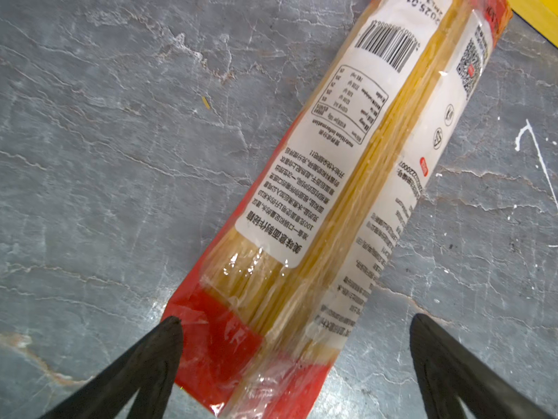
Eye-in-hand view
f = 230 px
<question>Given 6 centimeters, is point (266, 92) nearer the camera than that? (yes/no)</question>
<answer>No.</answer>
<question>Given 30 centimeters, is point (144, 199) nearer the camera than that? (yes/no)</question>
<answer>Yes.</answer>
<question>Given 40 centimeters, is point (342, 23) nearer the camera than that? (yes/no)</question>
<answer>Yes.</answer>
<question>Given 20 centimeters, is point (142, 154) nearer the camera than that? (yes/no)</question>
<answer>Yes.</answer>
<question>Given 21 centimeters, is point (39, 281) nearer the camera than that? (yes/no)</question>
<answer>Yes.</answer>
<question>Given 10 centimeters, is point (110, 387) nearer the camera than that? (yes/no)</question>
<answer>Yes.</answer>
